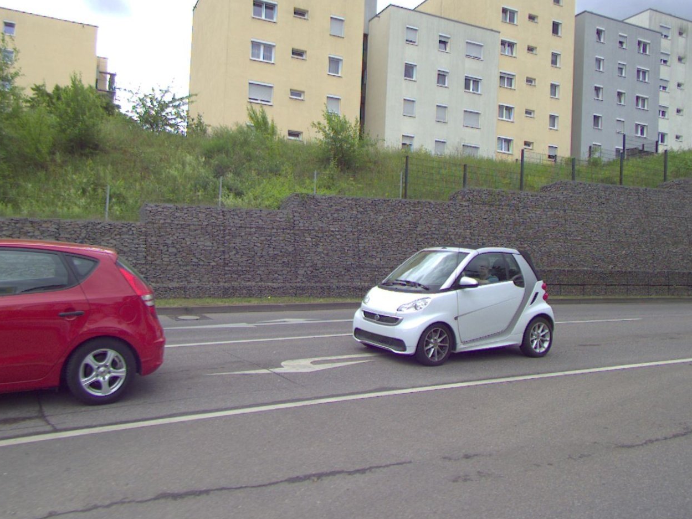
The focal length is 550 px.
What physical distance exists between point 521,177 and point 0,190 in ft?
58.1

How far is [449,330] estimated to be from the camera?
7.31 metres

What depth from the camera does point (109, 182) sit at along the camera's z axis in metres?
14.5

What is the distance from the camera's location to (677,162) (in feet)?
82.7

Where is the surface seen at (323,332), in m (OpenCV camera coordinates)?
(-0.37, 1.12, 8.79)

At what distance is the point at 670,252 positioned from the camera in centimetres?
2184

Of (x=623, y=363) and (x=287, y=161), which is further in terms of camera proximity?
(x=287, y=161)

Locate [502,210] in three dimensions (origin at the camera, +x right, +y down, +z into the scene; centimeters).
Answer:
(500, -153, 1842)

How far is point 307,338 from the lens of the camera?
819 cm

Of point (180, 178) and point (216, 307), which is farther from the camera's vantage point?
point (180, 178)

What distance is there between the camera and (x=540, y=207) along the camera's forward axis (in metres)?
19.2

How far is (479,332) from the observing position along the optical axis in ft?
25.1

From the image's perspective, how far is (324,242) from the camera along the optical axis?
15234 mm

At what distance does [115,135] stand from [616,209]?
58.7ft

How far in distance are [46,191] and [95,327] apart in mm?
11233

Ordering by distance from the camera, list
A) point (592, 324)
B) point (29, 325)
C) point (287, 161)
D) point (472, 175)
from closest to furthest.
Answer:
1. point (29, 325)
2. point (592, 324)
3. point (287, 161)
4. point (472, 175)

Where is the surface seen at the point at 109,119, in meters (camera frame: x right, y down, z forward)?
(-8.81, -5.01, 19.34)

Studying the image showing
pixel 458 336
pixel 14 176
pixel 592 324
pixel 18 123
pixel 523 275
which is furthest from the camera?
pixel 18 123

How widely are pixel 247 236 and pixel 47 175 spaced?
624cm

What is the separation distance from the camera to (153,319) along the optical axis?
524cm

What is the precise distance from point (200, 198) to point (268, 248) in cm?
258

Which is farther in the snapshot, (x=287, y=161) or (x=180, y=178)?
(x=287, y=161)

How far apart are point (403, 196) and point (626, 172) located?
1245 cm
